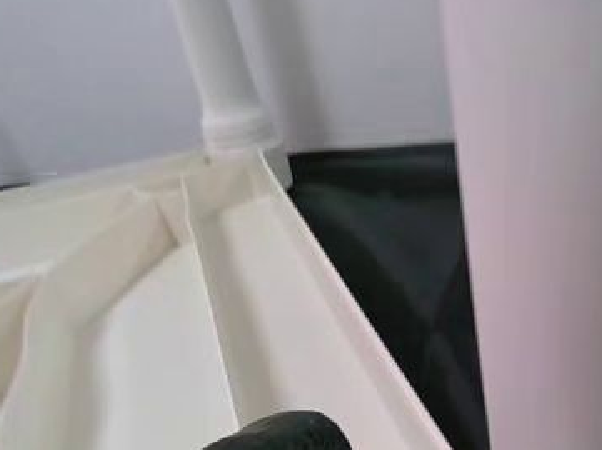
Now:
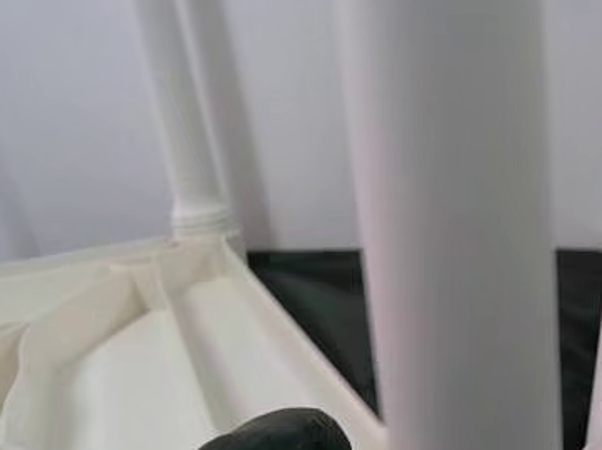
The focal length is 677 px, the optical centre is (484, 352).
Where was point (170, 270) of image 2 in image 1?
[202, 192]
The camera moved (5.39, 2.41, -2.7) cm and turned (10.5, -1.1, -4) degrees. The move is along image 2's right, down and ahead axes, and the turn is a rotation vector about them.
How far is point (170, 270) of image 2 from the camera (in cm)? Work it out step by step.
In image 1: (202, 192)
Lens distortion: small
With the camera's turn undone = (202, 192) rotated by (-10.5, 1.1, 4) degrees = (232, 302)
Shift in x = 232 - 170 = 62 px
Pixels from centre = 232 - 484 = -252 px
Depth = (focal length * move right - pixels from centre * move ahead) / shift = (677 * 5.39 - (-252) * (-2.7)) / 62 = (3649.03 - 680.4) / 62 = 2968.63 / 62 = 47.9 cm
